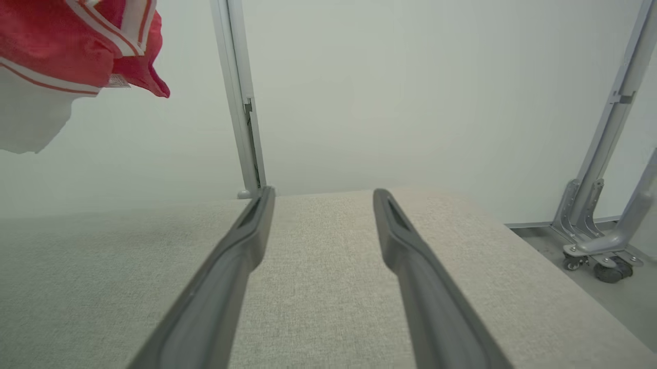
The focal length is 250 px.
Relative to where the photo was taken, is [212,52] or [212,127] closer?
[212,52]

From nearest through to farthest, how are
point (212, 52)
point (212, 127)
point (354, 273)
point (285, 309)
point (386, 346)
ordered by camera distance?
point (386, 346)
point (285, 309)
point (354, 273)
point (212, 52)
point (212, 127)

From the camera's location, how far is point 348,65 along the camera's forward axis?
616 mm

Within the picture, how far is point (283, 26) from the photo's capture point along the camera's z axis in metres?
0.571

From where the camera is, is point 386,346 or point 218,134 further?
point 218,134

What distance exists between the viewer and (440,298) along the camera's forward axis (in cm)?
6.4

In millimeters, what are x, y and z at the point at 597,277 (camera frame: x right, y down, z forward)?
(779, 275, 678)

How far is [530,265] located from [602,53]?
783 mm

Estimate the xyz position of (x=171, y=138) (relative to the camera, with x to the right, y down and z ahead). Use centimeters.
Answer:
(-41.2, -11.4, 66.0)

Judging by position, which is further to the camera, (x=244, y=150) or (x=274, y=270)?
(x=244, y=150)

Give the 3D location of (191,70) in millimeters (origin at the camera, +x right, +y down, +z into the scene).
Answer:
(-325, -267, 596)

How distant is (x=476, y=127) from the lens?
0.709 meters

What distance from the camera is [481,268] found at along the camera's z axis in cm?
27.8

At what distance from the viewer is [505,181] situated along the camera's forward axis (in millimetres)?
795

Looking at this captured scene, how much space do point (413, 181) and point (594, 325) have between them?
57.0 centimetres

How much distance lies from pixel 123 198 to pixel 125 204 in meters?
0.018

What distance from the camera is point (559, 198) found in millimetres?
843

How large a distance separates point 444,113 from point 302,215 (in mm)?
523

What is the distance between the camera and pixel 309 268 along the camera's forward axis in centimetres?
28.7

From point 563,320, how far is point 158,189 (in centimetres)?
86.7

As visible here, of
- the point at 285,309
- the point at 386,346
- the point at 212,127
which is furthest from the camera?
the point at 212,127

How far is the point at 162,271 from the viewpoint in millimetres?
282

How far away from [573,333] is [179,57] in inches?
31.42
